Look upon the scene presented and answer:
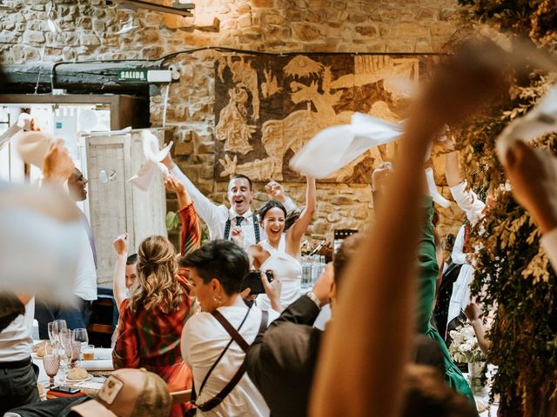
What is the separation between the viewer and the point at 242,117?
768 centimetres

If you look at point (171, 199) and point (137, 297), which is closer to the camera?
point (137, 297)

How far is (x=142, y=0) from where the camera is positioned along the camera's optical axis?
7.15 m

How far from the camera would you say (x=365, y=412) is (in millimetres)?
638

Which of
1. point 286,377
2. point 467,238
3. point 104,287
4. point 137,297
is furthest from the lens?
point 104,287

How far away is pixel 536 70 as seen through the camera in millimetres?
1951

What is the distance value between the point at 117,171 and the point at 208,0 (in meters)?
2.10

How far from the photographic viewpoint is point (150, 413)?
8.08 ft

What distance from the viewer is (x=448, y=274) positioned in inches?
231

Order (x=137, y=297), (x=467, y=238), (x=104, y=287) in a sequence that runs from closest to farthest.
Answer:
1. (x=467, y=238)
2. (x=137, y=297)
3. (x=104, y=287)

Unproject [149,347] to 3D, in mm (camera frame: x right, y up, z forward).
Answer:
(-595, -639, 3291)

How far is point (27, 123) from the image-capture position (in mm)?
2660

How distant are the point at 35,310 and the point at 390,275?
5.67 meters

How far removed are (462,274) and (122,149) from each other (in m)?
3.70

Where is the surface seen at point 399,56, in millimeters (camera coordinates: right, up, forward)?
(1288, 1620, 7586)

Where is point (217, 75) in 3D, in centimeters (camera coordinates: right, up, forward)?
(-66, 145, 774)

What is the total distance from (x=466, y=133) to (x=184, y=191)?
7.21ft

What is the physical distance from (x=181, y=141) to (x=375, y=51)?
2.32m

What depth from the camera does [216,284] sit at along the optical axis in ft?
9.52

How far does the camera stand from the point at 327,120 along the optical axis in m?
7.58

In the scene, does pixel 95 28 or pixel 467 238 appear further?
pixel 95 28

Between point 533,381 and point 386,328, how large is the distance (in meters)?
1.71
